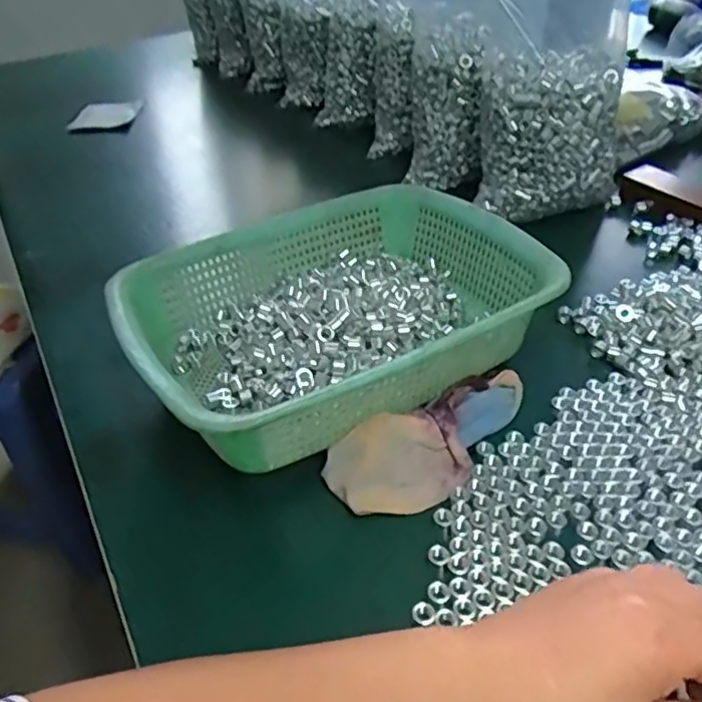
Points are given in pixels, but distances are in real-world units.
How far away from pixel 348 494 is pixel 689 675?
0.660 feet

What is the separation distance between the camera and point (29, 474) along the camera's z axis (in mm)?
1235

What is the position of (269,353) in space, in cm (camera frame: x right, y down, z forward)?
(-6.1, 0.2, 46.9)

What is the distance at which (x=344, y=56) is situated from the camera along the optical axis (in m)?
0.80

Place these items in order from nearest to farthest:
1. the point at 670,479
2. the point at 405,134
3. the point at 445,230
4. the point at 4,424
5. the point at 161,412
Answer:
the point at 670,479, the point at 161,412, the point at 445,230, the point at 405,134, the point at 4,424

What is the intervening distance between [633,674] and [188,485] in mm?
284

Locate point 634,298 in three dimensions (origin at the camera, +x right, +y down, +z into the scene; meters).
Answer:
(0.235, -0.044, 0.526)

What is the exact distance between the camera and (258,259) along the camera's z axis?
533 mm

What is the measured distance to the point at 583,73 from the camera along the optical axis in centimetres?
56.7

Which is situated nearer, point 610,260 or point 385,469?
point 385,469

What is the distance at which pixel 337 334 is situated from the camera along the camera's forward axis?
1.511 feet

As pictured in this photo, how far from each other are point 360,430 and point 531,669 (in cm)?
18.5

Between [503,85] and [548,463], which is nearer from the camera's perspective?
[548,463]

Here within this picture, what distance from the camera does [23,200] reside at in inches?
35.19

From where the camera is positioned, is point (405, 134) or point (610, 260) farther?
point (405, 134)

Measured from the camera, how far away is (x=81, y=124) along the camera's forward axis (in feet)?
3.18

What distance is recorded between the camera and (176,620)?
0.38 meters

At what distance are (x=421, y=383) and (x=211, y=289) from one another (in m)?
0.20

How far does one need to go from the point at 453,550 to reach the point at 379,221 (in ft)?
1.02

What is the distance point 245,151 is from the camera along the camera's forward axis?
1.14 m

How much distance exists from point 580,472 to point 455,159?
1.339 feet

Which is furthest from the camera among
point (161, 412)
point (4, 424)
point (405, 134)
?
point (4, 424)

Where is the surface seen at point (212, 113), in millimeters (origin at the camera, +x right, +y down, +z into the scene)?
(-243, -415, 1108)
